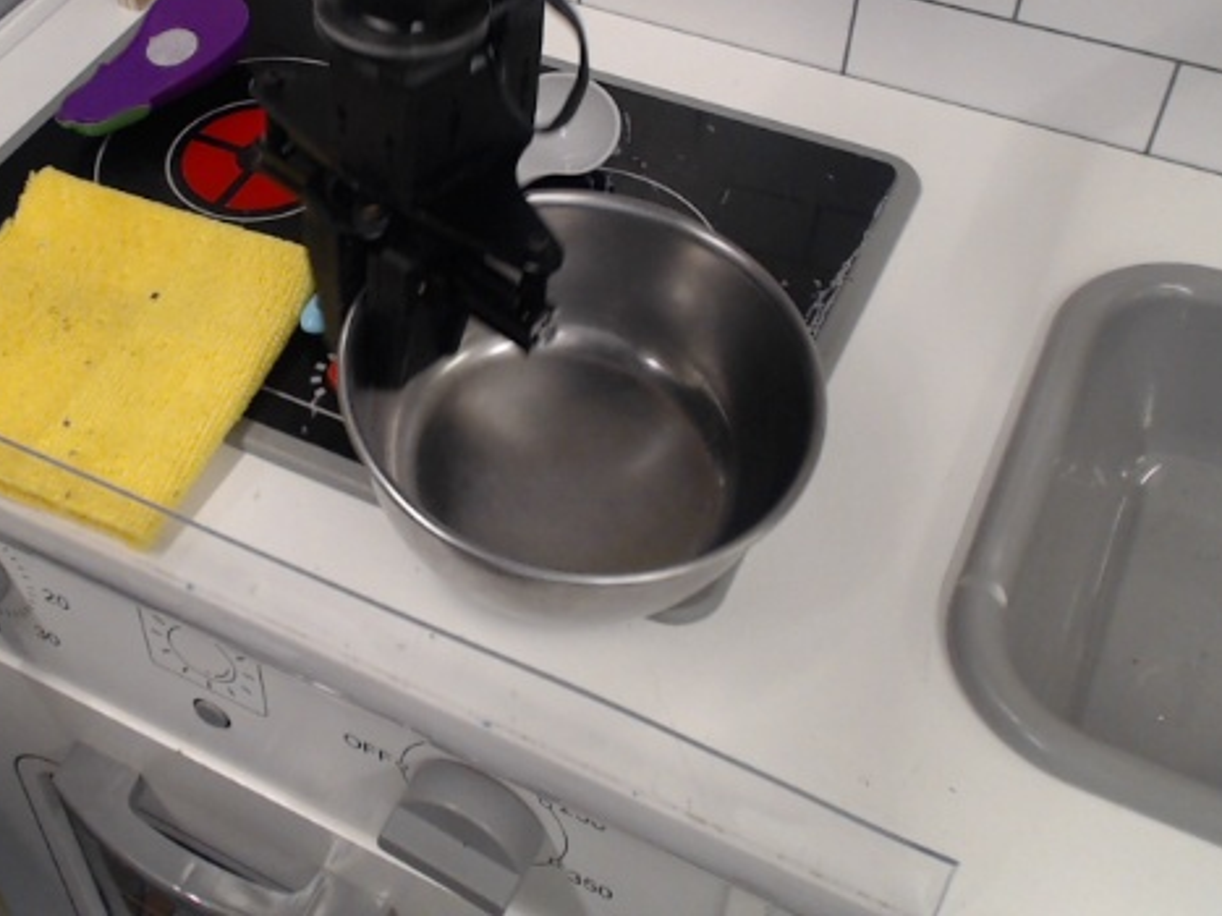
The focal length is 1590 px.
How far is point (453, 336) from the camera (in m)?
0.426
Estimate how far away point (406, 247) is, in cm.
38.8
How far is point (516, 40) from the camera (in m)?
0.378
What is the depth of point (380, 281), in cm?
39.6
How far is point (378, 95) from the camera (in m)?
0.366
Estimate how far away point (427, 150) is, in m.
0.374
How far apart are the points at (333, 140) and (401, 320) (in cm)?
4.8
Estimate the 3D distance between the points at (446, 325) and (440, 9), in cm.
10.4
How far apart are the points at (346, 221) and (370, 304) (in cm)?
3.6
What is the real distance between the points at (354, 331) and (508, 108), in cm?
8.2
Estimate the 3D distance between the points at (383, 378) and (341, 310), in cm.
2.2
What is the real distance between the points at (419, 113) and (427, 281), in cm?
4.5
